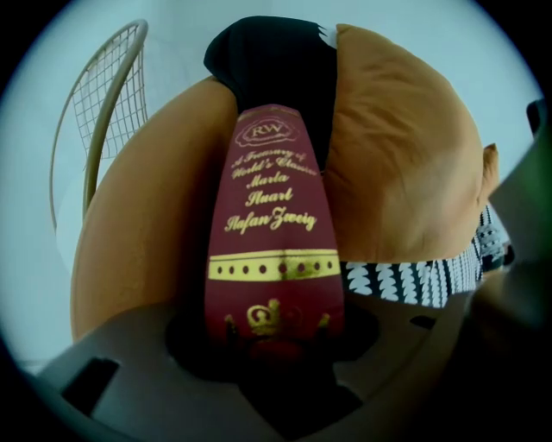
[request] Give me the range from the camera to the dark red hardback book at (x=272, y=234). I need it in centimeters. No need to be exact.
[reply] roughly 4 cm
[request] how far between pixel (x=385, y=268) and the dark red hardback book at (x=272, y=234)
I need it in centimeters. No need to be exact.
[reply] roughly 26 cm
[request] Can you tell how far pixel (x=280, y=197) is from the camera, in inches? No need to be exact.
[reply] roughly 2 in
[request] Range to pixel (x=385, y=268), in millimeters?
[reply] roughly 191 mm
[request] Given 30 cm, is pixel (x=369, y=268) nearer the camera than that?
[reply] yes
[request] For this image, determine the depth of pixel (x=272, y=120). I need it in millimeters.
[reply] roughly 82 mm
